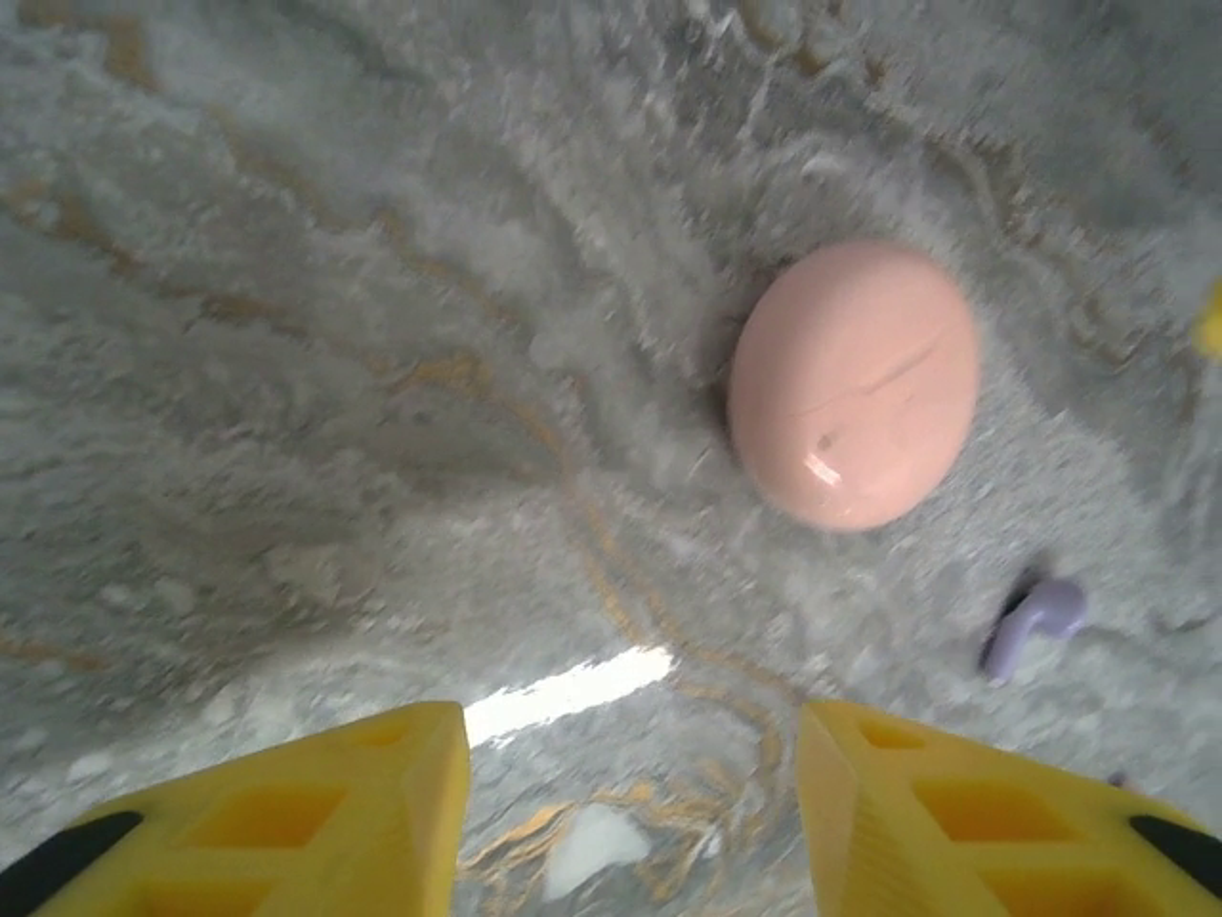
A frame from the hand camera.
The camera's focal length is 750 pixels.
Measured point to point, the lilac earbud near (1033, 623) and the pink case near (854, 383) are 4.4 inches apart.
Edge to edge, the small white fleck near (598, 847) spans 0.7 inches.
From the look of it, the lilac earbud near (1033, 623) is 7.4 inches from the camera.
